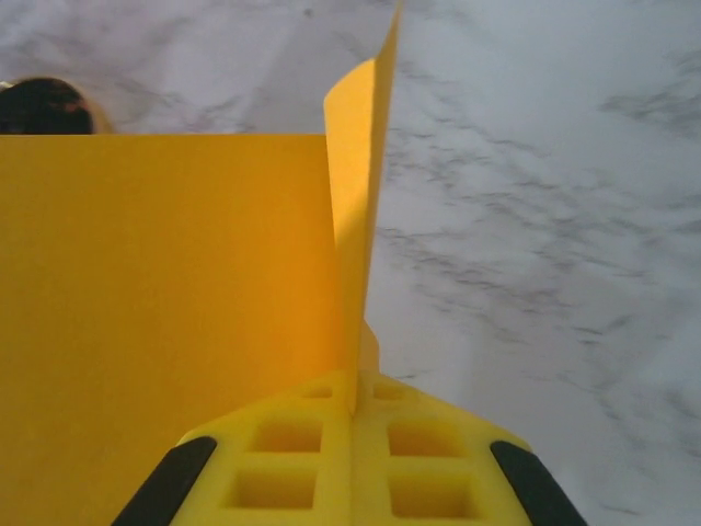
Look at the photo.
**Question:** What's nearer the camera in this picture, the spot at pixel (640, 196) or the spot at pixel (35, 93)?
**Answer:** The spot at pixel (640, 196).

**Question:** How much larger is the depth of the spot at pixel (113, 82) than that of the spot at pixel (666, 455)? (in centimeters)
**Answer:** 14.2 cm.

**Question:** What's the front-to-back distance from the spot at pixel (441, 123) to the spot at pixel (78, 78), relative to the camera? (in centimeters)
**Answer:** 8.0 cm.

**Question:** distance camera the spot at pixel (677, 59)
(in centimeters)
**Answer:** 27.2 cm.

